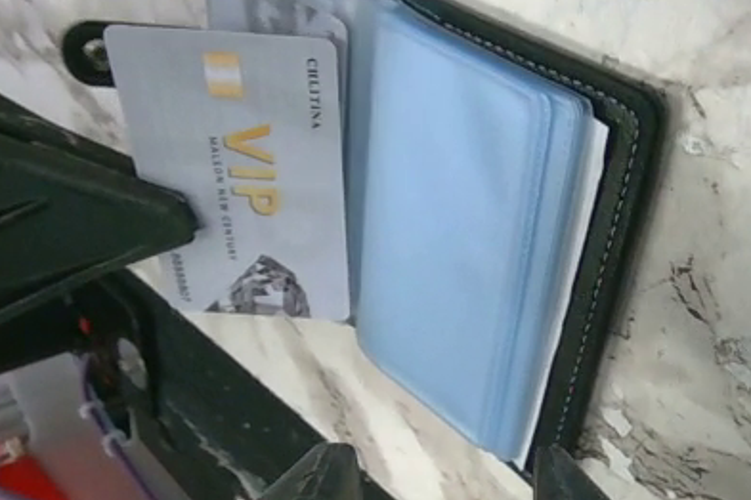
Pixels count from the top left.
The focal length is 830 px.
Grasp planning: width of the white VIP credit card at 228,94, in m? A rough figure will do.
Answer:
Somewhere near 0.05 m.
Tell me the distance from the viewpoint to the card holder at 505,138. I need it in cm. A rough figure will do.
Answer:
17 cm.
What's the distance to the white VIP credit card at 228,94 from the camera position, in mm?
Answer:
It's 201 mm away.
